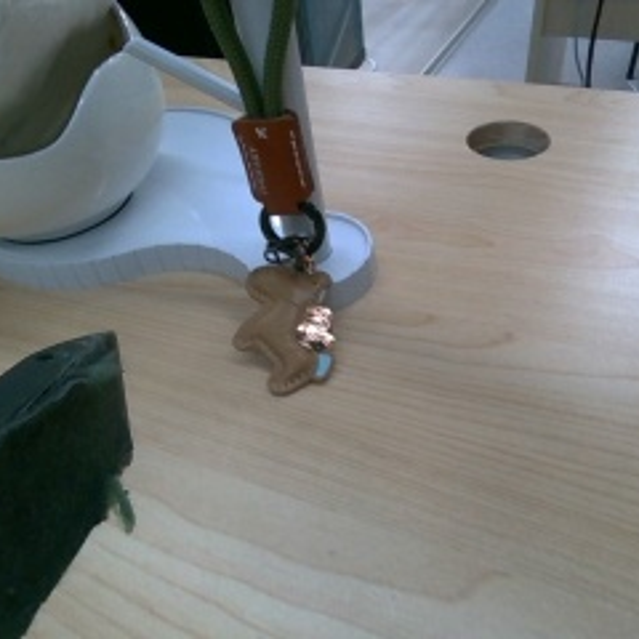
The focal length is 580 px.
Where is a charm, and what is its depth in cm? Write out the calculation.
Position in the image: (283, 331)
Endpoints: (283, 267), (283, 392)
Size in the image = 392 - 267 = 125 px
Real size ~ 5.2 cm
Distance from the camera = focal length * real size / size in the image = 580 * 5.2 / 125 = 24.1 cm
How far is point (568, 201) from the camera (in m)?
0.300
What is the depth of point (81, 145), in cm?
24.4
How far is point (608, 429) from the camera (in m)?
0.200
